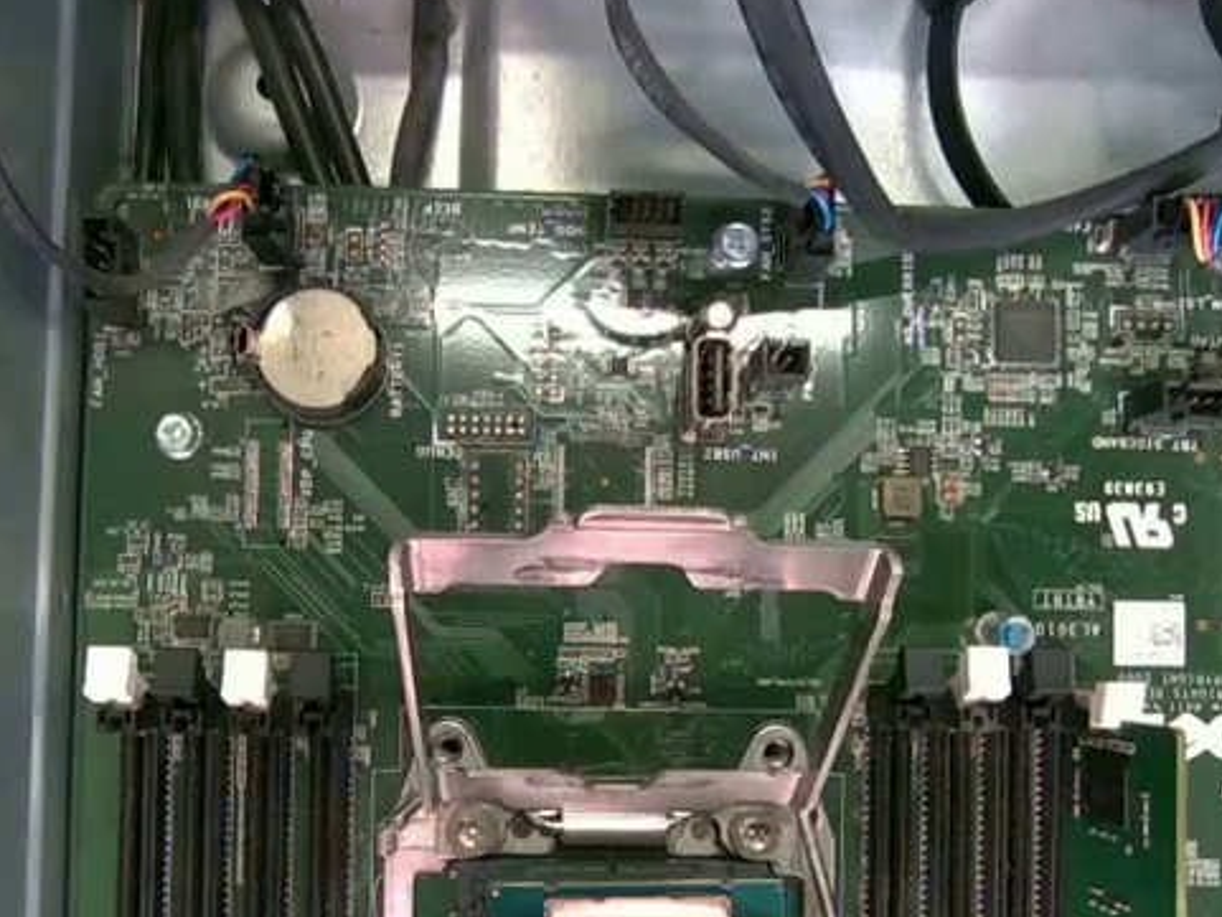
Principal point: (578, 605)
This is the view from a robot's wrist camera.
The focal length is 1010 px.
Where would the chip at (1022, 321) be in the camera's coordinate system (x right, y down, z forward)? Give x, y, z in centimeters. (7.8, -5.0, 17.7)
